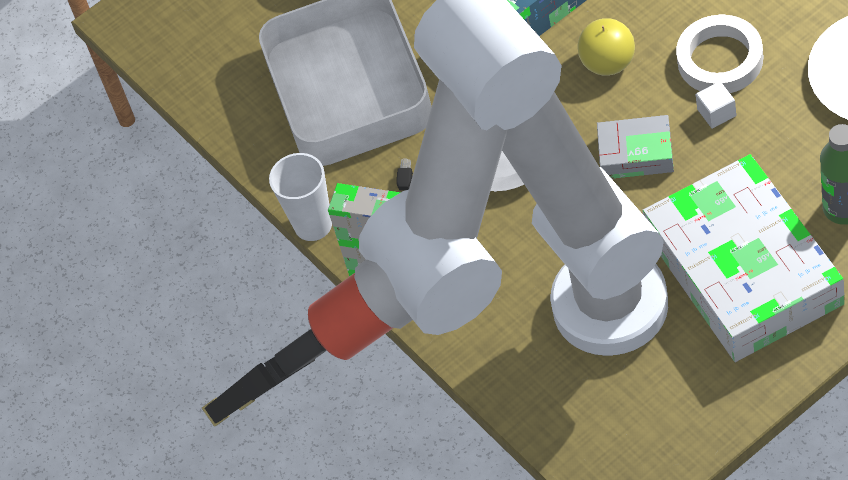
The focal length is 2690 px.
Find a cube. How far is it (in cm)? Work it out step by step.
Pixel: (716, 104)
Edge pixels: (707, 88), (724, 121)
Size in the image = √((724 − 707)² + (121 − 88)²) = 37 px
True size ≈ 4.6 cm
Distance = focal length × true size ÷ size in the image = 2690 × 4.6 ÷ 37 = 334.4 cm
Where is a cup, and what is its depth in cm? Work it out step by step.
Pixel: (302, 194)
Edge pixels: (287, 156), (326, 234)
Size in the image = √((326 − 287)² + (234 − 156)²) = 87 px
True size ≈ 11.5 cm
Distance = focal length × true size ÷ size in the image = 2690 × 11.5 ÷ 87 = 355.6 cm
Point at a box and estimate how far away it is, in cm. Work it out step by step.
Pixel: (635, 146)
Edge pixels: (599, 151), (670, 143)
Size in the image = √((670 − 599)² + (151 − 143)²) = 71 px
True size ≈ 8.8 cm
Distance = focal length × true size ÷ size in the image = 2690 × 8.8 ÷ 71 = 333.4 cm
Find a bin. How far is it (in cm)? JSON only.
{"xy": [345, 77], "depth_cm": 350.8}
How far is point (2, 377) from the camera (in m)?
4.279
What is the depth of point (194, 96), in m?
3.533
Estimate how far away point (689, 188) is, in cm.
326.4
